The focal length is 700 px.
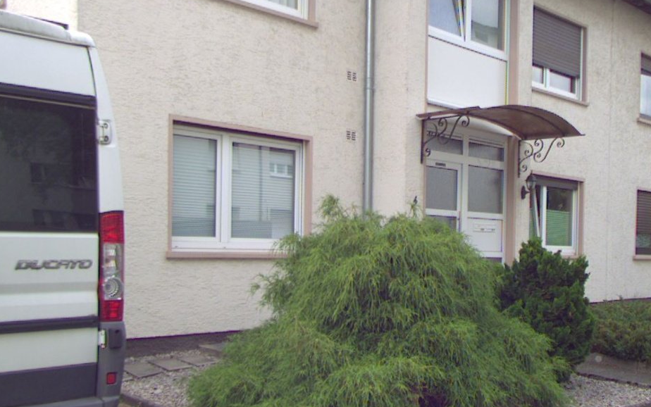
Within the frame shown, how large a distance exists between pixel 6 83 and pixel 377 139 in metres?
6.07

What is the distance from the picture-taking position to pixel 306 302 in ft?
15.4

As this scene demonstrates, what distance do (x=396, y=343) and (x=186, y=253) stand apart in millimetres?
3682

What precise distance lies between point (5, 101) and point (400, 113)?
19.3 feet

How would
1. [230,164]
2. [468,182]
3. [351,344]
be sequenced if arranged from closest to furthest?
[351,344] < [230,164] < [468,182]

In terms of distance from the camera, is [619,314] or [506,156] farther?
[506,156]

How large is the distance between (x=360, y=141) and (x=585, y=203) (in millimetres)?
5858

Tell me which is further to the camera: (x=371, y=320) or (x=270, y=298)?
(x=270, y=298)

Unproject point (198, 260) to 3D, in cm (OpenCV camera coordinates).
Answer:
(-138, 60, 759)

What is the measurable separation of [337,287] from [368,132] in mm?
4935

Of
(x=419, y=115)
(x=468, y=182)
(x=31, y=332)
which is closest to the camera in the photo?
(x=31, y=332)

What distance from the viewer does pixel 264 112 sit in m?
8.26

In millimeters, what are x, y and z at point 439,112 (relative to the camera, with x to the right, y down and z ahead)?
(1492, -1138, 9260)

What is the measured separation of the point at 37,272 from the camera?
370 cm

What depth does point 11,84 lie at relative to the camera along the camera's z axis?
144 inches

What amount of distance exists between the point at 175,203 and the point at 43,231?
3.96 metres

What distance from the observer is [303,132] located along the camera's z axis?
8.62 m

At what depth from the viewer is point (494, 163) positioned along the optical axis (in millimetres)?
10207

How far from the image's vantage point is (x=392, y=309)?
4442 millimetres

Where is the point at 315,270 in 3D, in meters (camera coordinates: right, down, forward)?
(-0.06, 0.45, 4.82)

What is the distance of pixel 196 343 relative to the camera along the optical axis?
7.55 meters

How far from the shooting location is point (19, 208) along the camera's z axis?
3646 millimetres

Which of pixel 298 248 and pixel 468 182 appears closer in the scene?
pixel 298 248
